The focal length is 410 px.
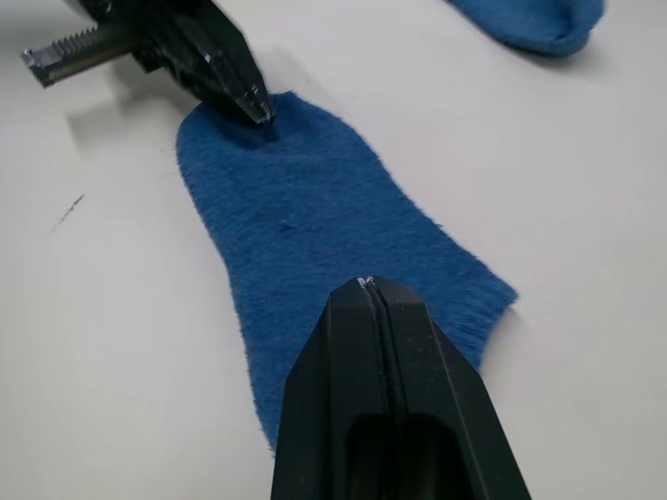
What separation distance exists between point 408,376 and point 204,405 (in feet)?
0.24

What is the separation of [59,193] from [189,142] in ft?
0.17

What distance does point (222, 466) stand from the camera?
0.338 ft

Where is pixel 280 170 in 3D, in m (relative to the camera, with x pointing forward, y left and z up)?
(0.159, 0.020, 0.030)

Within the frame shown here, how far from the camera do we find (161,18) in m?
0.17

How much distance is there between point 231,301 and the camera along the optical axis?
0.13 m

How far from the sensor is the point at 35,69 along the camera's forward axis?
162 millimetres

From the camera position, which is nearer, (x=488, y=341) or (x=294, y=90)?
(x=488, y=341)

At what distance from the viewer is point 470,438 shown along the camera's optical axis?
2.21 inches

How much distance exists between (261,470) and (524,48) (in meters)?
0.28

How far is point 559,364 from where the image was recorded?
12.7 centimetres

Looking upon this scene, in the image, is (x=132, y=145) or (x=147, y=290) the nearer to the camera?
(x=147, y=290)

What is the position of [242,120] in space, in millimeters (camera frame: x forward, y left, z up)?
(175, 39, 55)

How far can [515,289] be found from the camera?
0.470ft

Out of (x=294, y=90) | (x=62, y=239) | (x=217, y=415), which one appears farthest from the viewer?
(x=294, y=90)

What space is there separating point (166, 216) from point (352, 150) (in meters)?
0.08

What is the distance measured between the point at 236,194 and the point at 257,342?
0.193 feet

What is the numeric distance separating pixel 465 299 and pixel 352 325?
2.86 inches

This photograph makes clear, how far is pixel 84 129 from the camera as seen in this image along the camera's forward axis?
0.18 m

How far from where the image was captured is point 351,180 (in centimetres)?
16.1

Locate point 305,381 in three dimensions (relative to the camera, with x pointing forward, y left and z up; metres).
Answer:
(0.066, 0.004, -0.022)

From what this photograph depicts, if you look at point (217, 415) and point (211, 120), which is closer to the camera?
point (217, 415)

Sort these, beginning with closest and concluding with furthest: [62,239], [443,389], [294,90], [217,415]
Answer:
[443,389] < [217,415] < [62,239] < [294,90]
